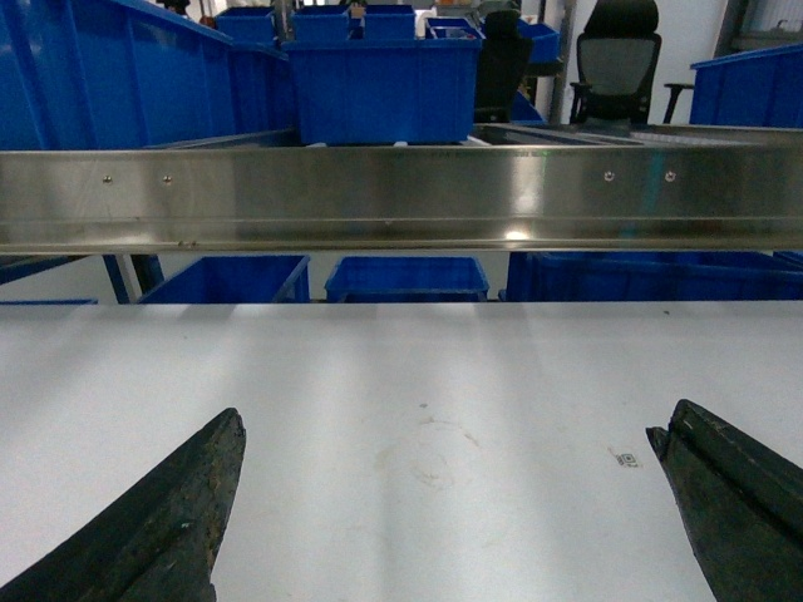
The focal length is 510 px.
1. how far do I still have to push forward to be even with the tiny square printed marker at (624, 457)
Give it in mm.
Approximately 191 mm.
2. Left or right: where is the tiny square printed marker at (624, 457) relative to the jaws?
For the tiny square printed marker at (624, 457), it's right.
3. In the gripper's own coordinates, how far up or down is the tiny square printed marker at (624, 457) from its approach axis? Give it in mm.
The up/down move of the end effector in its own frame that lines it up with the tiny square printed marker at (624, 457) is 212 mm down.
